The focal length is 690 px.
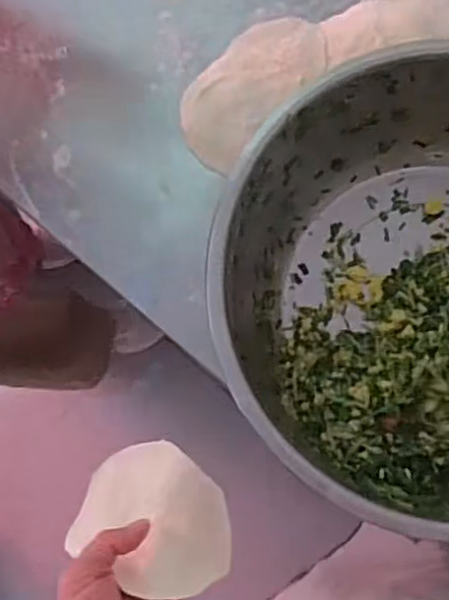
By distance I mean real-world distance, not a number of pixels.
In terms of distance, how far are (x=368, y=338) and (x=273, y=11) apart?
0.347 meters

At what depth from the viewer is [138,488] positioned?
1.641 feet

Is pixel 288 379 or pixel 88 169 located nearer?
pixel 288 379

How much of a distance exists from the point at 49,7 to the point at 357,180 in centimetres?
36.0

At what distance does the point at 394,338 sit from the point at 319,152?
183mm

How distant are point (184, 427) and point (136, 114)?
90.9 centimetres

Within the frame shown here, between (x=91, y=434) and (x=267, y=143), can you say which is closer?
(x=267, y=143)

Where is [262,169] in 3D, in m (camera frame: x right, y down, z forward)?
(0.032, -0.105, 0.572)

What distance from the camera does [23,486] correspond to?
5.012ft

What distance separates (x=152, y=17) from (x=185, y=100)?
0.097 meters

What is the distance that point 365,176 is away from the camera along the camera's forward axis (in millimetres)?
679

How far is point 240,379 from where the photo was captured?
0.527m

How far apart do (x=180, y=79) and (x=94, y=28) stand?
10.4 centimetres

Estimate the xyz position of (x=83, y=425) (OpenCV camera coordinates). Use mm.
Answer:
(-298, 271, 1535)

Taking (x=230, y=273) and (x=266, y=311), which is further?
(x=266, y=311)

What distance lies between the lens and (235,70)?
2.316ft

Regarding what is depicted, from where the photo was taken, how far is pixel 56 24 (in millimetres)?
746

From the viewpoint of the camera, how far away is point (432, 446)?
57.7 cm

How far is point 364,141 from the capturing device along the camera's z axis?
2.143ft

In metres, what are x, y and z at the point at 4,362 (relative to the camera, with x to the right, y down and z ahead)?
(-0.358, 0.105, 1.205)

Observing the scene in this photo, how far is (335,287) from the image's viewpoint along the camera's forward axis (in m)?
0.659

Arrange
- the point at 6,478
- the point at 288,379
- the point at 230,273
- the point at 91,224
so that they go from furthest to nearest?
1. the point at 6,478
2. the point at 91,224
3. the point at 288,379
4. the point at 230,273

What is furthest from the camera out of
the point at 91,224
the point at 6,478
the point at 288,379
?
the point at 6,478
